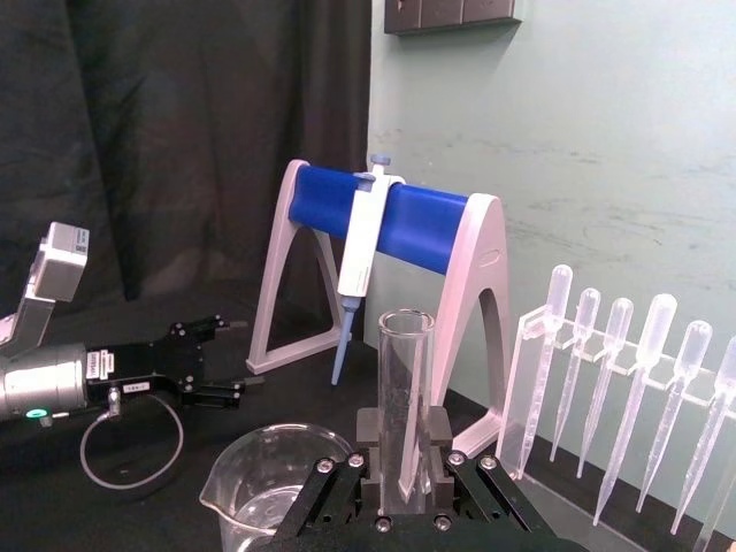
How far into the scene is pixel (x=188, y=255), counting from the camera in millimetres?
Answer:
Maybe 859 mm.
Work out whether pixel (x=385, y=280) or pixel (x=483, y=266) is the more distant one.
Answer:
Pixel (x=385, y=280) is further.
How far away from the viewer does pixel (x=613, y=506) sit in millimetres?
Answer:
The depth is 422 mm.
